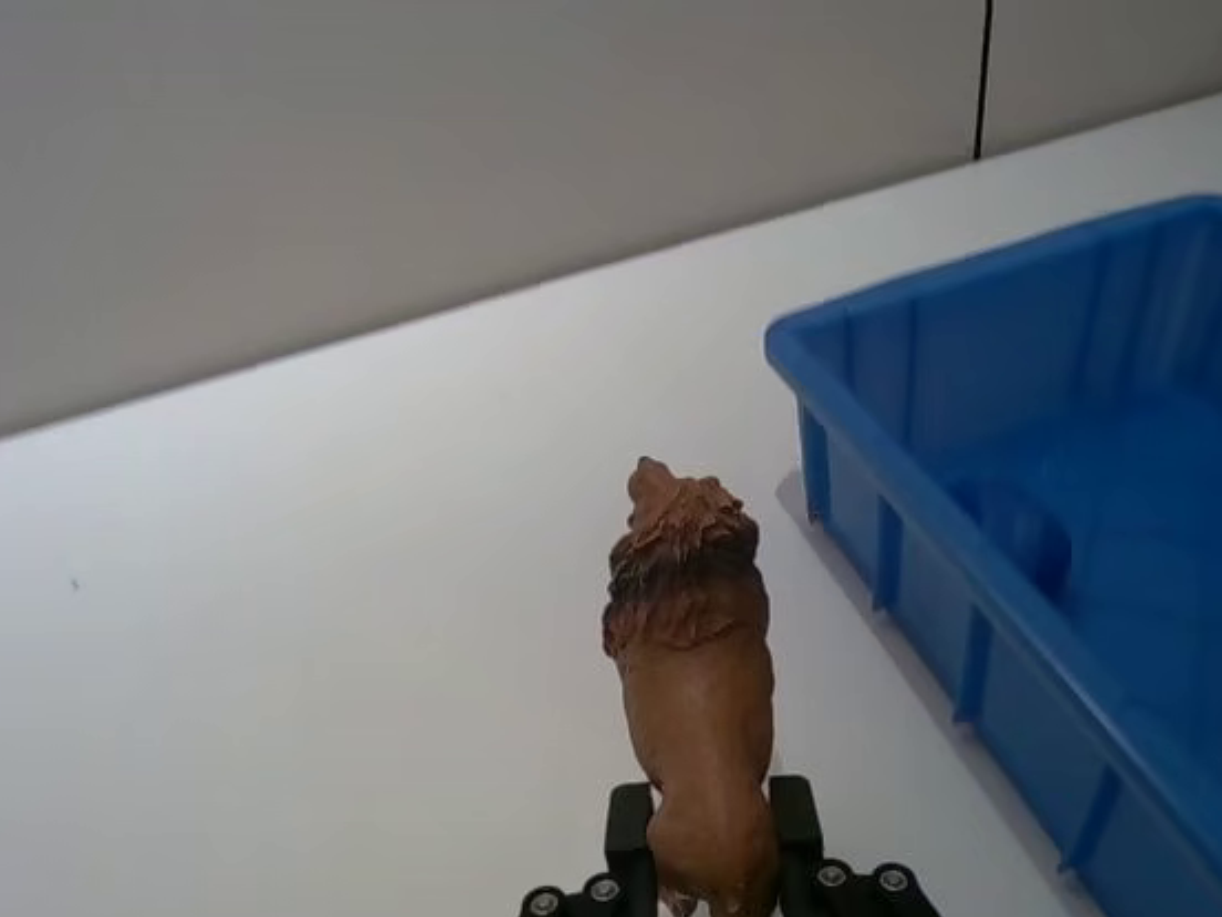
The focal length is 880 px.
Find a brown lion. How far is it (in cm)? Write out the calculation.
Location: (689, 608)
Edges: (674, 476), (707, 905)
Apparent size = √((707 − 674)² + (905 − 476)²) = 430 px
Real size ≈ 7.8 cm
Distance = focal length × real size / apparent size = 880 × 7.8 / 430 = 16.0 cm
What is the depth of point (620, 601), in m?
0.168
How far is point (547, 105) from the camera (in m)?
0.429
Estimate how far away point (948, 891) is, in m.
0.211
